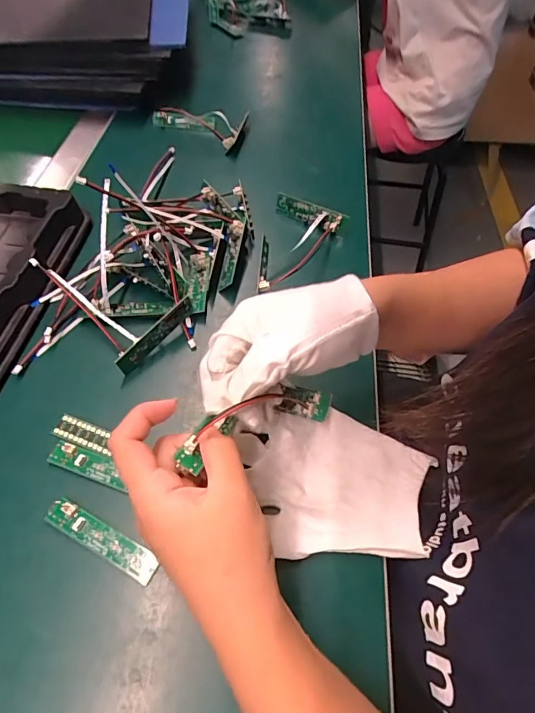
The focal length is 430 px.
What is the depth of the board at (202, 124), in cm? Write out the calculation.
Edges: (153, 123), (245, 129)
Real size ≈ 11.6 cm
Size in the image = √((245 - 153)² + (129 - 123)²) = 92 px
Depth = focal length · real size / size in the image = 430 · 11.6 / 92 = 54.2 cm
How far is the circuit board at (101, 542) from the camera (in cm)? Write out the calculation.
Edges: (50, 505), (154, 573)
Real size ≈ 8.1 cm
Size in the image = √((154 - 50)² + (573 - 505)²) = 124 px
Depth = focal length · real size / size in the image = 430 · 8.1 / 124 = 28.1 cm
